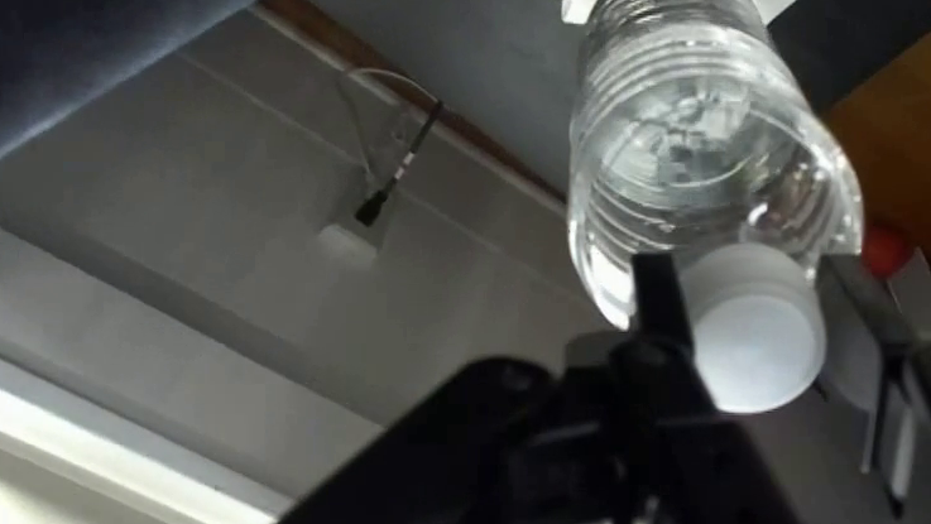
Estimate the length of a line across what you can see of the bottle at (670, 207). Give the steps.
True size ≈ 6.0 cm
Edges: (575, 265), (815, 119)
Size in the image = √((815 − 575)² + (265 − 119)²) = 281 px
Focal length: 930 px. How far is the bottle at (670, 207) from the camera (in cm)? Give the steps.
Distance from the camera = focal length × true size ÷ size in the image = 930 × 6.0 ÷ 281 = 19.9 cm
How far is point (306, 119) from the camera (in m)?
1.246
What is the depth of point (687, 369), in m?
0.126
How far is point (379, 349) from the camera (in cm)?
111.3
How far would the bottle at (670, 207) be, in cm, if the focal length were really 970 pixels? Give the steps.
Distance from the camera = focal length × true size ÷ size in the image = 970 × 6.0 ÷ 281 = 20.7 cm
